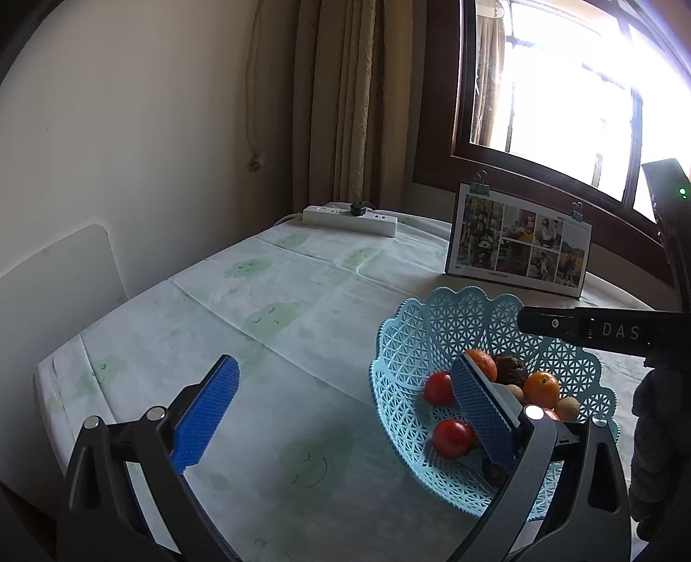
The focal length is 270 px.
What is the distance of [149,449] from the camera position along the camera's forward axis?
0.152 ft

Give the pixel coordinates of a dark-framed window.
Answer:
(561, 95)

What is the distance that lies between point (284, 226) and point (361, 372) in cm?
36.2

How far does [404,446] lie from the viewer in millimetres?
133

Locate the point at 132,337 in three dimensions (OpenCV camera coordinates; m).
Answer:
(-0.225, 0.057, 0.214)

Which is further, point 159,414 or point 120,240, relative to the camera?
point 120,240

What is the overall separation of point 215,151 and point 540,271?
2.571 ft

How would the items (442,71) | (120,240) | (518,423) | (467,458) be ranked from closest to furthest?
(518,423) < (467,458) < (120,240) < (442,71)

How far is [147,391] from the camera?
0.168m

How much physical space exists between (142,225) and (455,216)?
647mm

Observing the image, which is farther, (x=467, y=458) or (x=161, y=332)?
(x=161, y=332)

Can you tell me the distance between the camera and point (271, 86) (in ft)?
2.044

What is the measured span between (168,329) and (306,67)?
81.3 cm

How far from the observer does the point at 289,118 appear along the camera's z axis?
2.411ft

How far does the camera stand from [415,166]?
0.798m

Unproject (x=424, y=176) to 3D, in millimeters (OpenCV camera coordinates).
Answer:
(267, -354, 799)

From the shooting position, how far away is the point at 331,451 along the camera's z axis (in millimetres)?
154

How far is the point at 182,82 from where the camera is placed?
0.407 m

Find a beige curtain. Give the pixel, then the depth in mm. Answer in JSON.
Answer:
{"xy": [345, 100], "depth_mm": 636}
